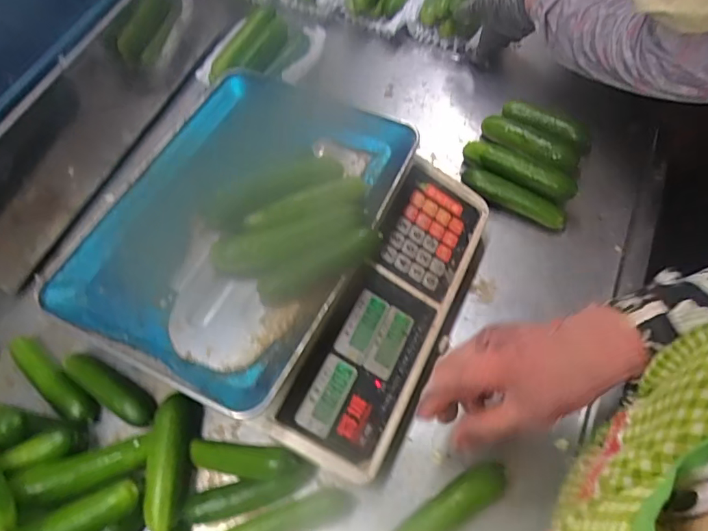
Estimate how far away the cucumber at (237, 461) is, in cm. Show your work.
Edges: (189, 454), (297, 465)
Real size ~ 9.6 cm
Size in pixels = sqrt((297 - 189)**2 + (465 - 454)**2) = 109 px
Focal length ~ 490 px
Depth = focal length * real size / size in pixels = 490 * 9.6 / 109 = 43.2 cm
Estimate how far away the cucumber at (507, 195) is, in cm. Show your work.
Edges: (462, 174), (565, 223)
Real size ~ 13.2 cm
Size in pixels = sqrt((565 - 462)**2 + (223 - 174)**2) = 114 px
Depth = focal length * real size / size in pixels = 490 * 13.2 / 114 = 56.7 cm
